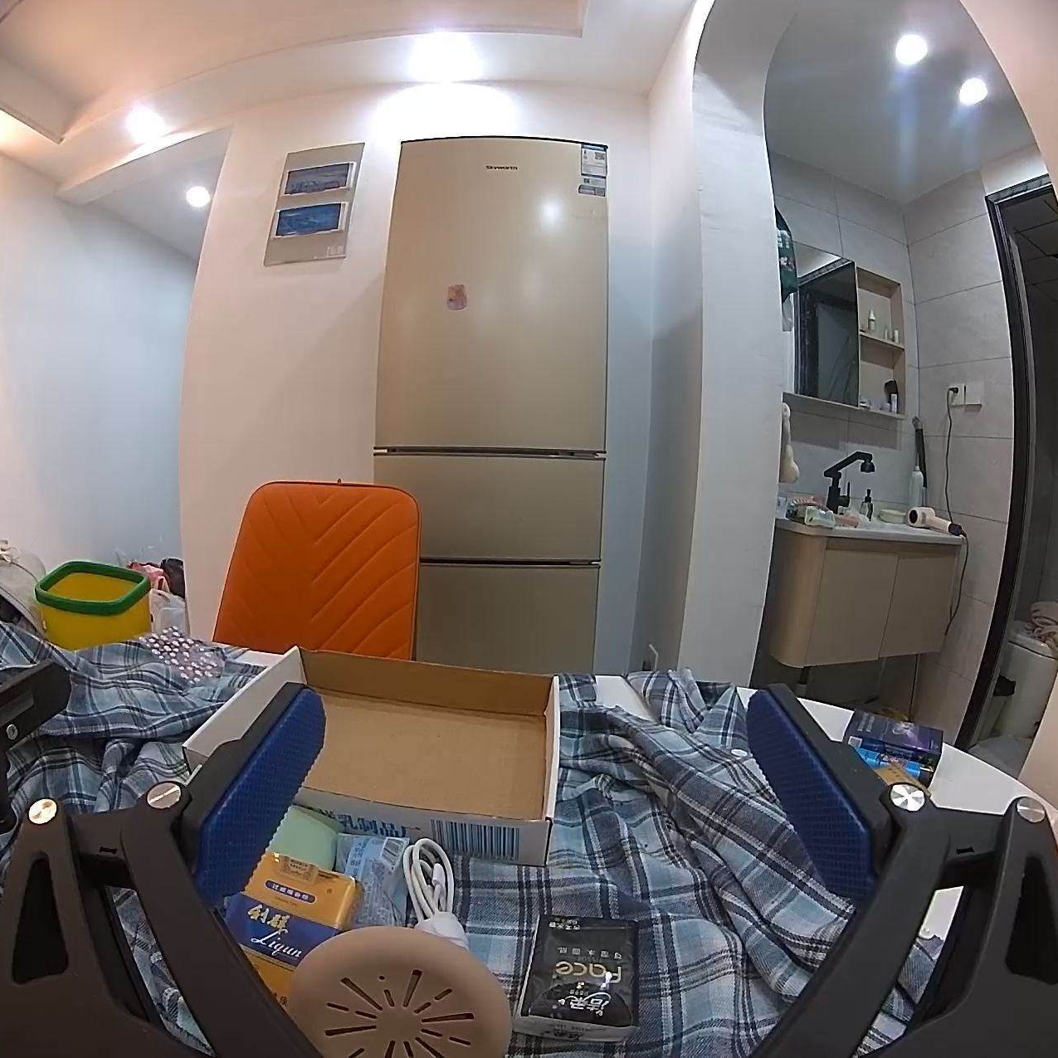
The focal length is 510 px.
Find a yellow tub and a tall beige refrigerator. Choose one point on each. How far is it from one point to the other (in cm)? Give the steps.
Yellow tub: pixel (119, 602), depth ≈ 37.4 cm
Tall beige refrigerator: pixel (496, 284), depth ≈ 103.5 cm
Difference across the image ≈ 70.8 cm
Depth difference = 103.5 - 37.4 = 66.1 cm
Straight-line distance = √(difference across the image² + depth difference²) = √(70.8² + 66.1²) = 96.9 cm
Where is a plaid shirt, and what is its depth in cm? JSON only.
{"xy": [671, 835], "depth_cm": 26.9}
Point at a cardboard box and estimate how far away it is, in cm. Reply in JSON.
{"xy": [450, 756], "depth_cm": 35.4}
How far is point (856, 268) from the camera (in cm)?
148.1
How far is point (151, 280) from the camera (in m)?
2.31
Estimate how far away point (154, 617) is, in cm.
201.3
